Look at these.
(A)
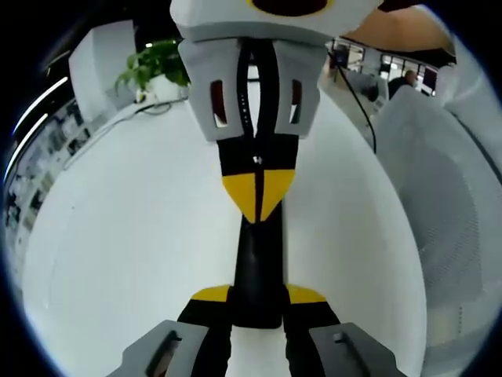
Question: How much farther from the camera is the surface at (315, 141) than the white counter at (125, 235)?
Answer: ~10.2 centimeters

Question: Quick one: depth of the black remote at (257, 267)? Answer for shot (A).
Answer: ~12.4 centimeters

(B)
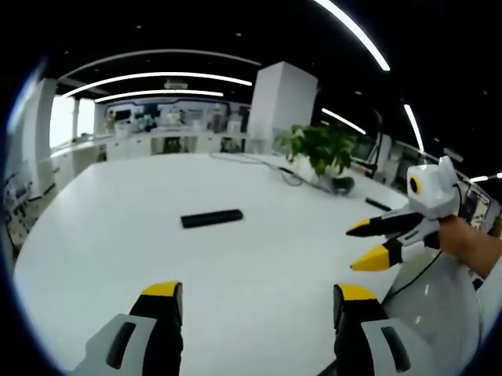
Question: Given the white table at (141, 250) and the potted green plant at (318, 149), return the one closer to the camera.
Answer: the white table

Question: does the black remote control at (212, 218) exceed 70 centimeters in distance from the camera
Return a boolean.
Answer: false

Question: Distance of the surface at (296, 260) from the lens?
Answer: ~30.2 centimeters

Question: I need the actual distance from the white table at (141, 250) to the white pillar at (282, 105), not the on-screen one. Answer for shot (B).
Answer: ~348.2 centimeters

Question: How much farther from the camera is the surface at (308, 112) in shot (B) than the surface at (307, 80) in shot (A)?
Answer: 317.6 centimeters

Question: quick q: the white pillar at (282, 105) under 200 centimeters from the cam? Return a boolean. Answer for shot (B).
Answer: false

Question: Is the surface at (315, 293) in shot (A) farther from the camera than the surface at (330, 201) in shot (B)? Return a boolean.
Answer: false

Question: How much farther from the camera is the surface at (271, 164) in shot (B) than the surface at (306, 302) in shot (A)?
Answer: 95.5 centimeters

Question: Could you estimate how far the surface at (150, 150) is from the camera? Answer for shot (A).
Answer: ~26.8 centimeters

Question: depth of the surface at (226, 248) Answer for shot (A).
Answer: ~14.7 centimeters

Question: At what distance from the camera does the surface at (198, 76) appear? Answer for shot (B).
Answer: ~325.3 centimeters

